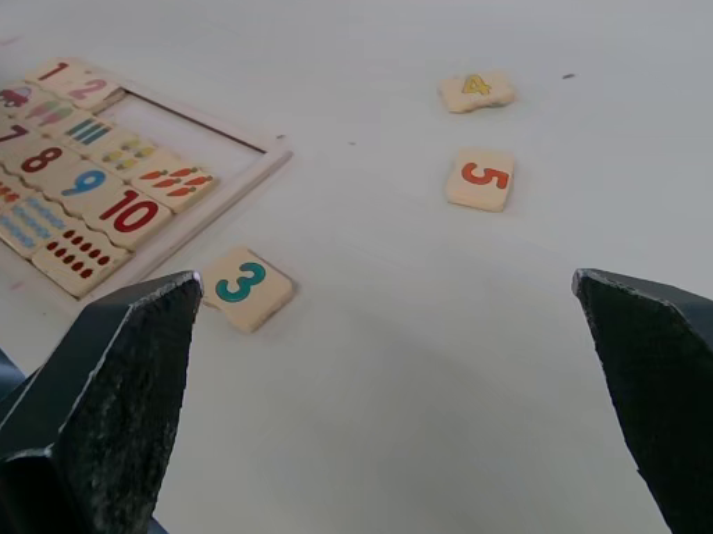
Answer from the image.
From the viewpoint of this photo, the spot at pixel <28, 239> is 23 cm away.
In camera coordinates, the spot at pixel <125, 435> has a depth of 7 cm.
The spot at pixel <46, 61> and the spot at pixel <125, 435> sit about 36 cm from each other.
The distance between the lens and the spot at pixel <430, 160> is 26 cm.
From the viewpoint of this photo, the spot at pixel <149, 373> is 8 cm away.
